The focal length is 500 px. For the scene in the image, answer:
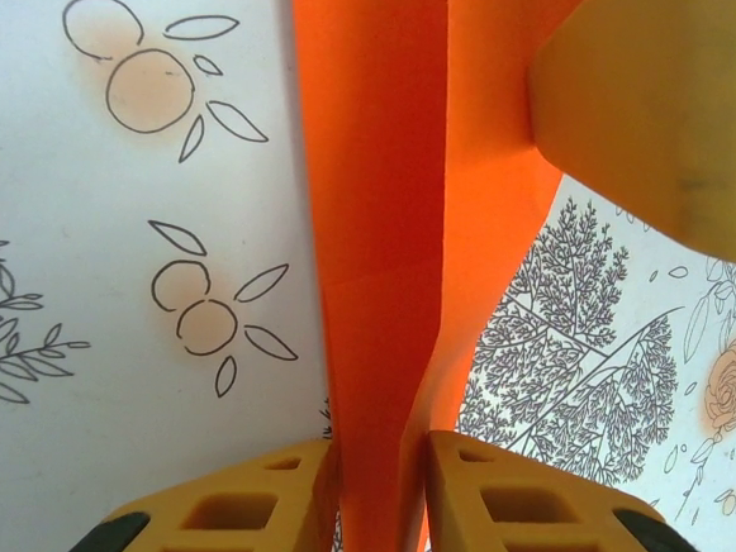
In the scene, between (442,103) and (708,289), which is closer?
(442,103)

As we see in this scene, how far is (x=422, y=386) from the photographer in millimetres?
95

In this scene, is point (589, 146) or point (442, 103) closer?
point (589, 146)

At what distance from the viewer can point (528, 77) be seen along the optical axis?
0.289 ft

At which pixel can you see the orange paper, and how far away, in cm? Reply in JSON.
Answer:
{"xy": [387, 222], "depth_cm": 8.8}

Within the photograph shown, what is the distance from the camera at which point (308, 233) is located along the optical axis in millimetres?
87

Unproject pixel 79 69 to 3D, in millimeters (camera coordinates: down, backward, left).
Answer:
(-29, -69, 40)

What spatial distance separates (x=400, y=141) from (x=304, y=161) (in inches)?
0.67

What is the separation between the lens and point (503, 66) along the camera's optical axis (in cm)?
8.8

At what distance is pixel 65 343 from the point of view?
72mm

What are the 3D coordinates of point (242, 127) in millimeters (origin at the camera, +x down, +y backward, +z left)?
(-24, -80, 20)

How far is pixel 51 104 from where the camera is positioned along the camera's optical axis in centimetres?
6.8

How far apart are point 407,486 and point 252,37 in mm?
87

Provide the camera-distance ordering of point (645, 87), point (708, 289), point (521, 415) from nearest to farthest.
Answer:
point (645, 87), point (521, 415), point (708, 289)

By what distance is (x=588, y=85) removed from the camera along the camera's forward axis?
0.206 feet

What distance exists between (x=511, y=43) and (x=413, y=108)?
2.2 centimetres

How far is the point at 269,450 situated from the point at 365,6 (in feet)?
0.26

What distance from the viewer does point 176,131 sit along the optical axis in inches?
2.97
